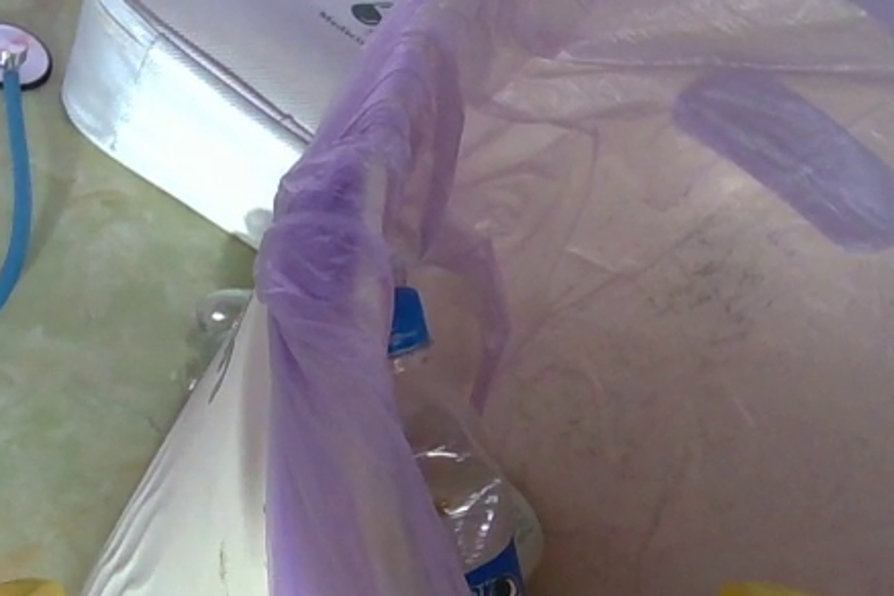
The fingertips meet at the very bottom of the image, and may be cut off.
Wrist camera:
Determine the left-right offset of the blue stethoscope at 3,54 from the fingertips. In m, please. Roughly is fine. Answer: Left 0.21 meters
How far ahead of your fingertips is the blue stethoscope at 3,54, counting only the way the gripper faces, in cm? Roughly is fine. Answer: 37 centimeters
